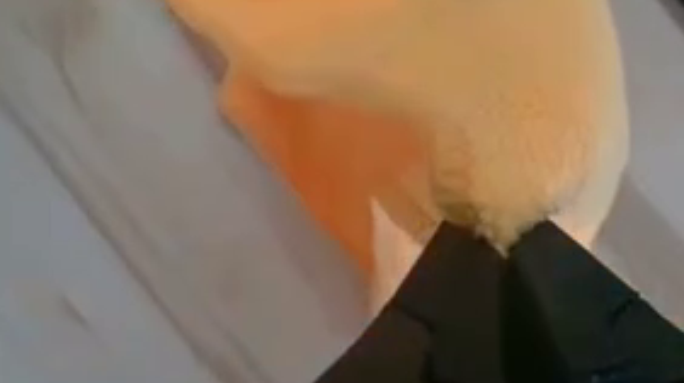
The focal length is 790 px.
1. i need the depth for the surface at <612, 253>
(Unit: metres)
0.324 m.
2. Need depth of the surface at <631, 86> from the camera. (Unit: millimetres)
323 mm.
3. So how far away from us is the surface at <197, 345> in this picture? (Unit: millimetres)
310 mm.
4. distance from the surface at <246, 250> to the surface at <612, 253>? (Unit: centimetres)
14.9 cm.
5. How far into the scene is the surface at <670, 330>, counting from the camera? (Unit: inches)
2.7 in.
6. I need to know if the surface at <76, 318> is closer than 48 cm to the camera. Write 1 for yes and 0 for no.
1
